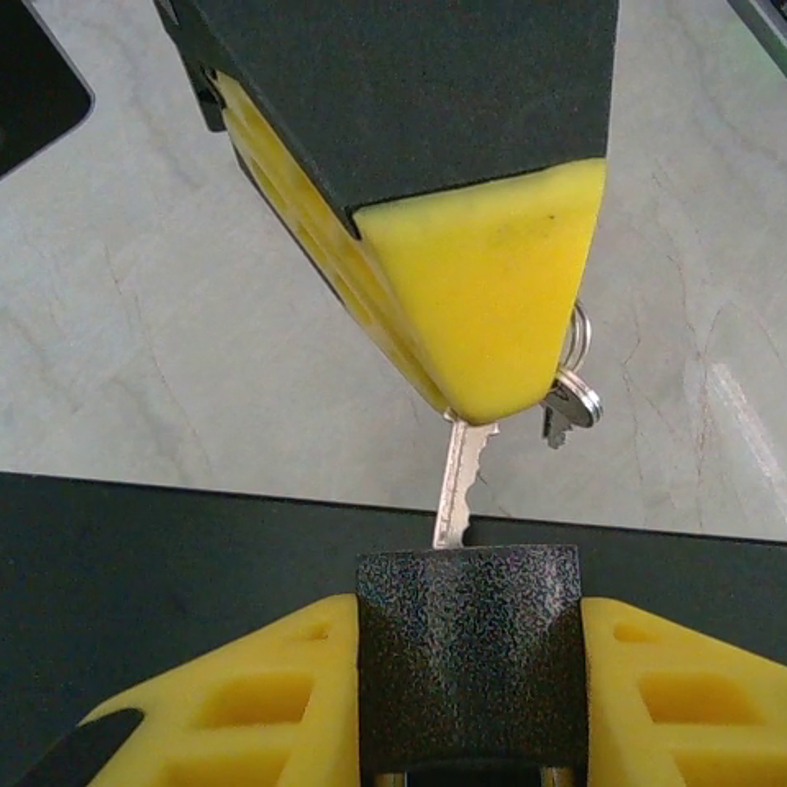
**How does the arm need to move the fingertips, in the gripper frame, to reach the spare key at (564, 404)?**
15 mm to the right, then 22 mm up, then 31 mm forward

